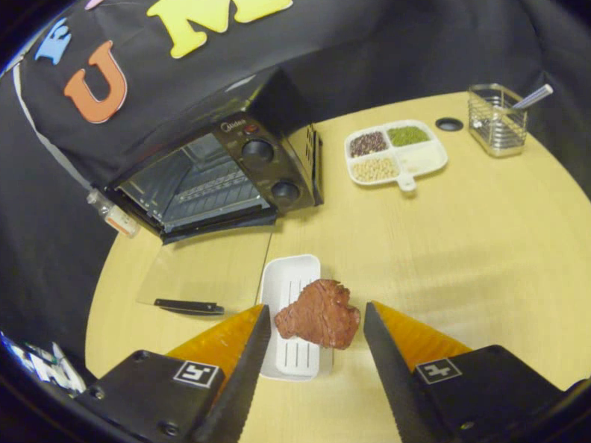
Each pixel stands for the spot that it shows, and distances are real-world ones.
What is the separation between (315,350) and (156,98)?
30.65 inches

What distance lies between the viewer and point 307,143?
0.359 meters

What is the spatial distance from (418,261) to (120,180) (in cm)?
47.2

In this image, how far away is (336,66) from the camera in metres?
0.470

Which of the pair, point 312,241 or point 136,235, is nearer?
point 312,241

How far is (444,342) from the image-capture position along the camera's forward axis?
0.082 meters

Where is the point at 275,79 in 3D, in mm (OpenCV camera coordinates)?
(-37, -253, 313)

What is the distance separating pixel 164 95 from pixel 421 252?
2.476 feet

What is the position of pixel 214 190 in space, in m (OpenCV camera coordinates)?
(-0.160, -0.068, 0.452)

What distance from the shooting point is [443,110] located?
0.387 meters

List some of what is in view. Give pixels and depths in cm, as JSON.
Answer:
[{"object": "white slotted tray", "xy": [289, 277], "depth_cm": 27.9}, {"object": "small dark disc", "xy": [449, 124], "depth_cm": 35.4}, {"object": "round wooden table", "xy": [489, 253], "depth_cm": 20.6}, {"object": "dark handle", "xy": [189, 306], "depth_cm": 27.7}, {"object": "utensil", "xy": [495, 119], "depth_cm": 23.1}, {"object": "black toaster oven", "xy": [274, 156], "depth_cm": 26.5}]

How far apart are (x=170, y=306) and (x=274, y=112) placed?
33.2cm

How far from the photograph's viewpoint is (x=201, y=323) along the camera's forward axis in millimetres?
323

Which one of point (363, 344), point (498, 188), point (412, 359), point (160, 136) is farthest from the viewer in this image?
point (160, 136)

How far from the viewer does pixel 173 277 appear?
414mm

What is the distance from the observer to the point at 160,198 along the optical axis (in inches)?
17.42

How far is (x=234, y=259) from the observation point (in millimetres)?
372

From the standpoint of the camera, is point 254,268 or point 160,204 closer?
point 254,268
